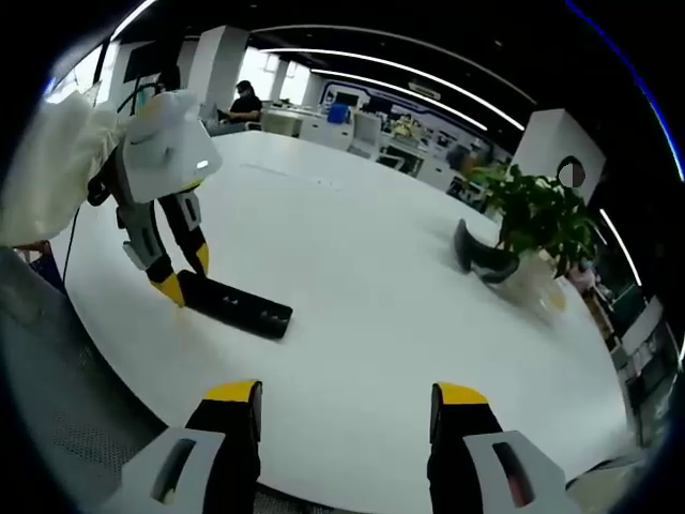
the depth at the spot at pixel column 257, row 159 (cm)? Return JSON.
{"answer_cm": 62.5}
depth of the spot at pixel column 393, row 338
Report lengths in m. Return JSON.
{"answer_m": 0.259}
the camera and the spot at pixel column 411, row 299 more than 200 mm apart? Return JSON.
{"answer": true}
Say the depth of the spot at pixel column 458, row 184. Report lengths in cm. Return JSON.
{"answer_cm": 239.0}
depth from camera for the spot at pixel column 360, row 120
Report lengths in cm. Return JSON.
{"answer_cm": 177.4}
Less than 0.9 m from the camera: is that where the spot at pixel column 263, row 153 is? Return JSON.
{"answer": true}
